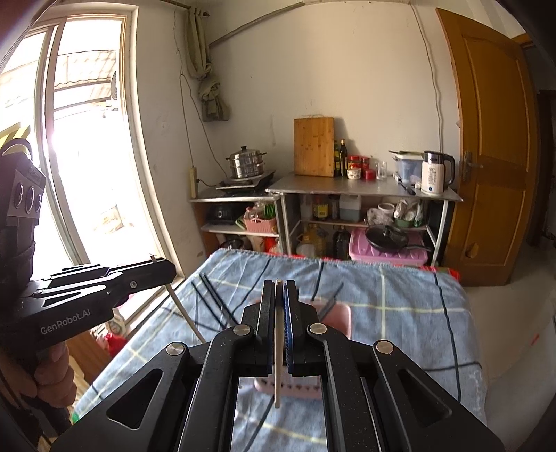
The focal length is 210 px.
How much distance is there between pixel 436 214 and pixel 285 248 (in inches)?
43.53

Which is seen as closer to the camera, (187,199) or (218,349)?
(218,349)

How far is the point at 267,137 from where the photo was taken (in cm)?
160.7

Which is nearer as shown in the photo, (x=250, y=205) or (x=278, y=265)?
(x=278, y=265)

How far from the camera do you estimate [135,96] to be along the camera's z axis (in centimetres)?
95.2

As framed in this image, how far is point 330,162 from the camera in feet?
4.731

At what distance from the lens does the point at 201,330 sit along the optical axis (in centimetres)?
42.9

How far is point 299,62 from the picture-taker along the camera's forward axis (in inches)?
48.20

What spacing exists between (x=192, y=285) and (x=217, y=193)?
1.050 m

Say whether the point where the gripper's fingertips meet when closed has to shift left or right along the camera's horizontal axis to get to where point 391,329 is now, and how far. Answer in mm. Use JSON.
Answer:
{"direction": "right", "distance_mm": 233}

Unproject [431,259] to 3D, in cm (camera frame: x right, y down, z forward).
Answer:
(100.3, 16.5, 111.3)

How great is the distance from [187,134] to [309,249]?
1.294 m

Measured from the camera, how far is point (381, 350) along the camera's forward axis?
0.062 metres

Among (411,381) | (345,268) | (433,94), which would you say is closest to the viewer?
(411,381)

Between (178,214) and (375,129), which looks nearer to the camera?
(375,129)

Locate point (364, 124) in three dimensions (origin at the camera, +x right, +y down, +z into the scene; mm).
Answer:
(626, -775, 1288)

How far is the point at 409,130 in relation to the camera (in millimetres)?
1170

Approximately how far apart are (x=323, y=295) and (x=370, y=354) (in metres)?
0.443

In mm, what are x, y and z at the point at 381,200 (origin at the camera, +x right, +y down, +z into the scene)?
(800, -253, 1480)

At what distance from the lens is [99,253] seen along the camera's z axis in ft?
8.179

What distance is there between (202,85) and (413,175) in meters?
1.739

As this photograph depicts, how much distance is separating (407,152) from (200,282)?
4.450 ft

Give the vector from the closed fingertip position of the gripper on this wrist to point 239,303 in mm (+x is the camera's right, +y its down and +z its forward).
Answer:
(-91, 133, 372)

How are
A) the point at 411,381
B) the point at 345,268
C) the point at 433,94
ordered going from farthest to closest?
the point at 433,94 > the point at 345,268 > the point at 411,381

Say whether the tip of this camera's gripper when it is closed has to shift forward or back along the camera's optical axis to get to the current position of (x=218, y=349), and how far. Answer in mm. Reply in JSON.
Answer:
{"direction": "back", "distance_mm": 63}

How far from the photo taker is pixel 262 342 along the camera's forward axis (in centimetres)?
7.4

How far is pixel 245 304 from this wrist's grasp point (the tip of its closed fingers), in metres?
0.396
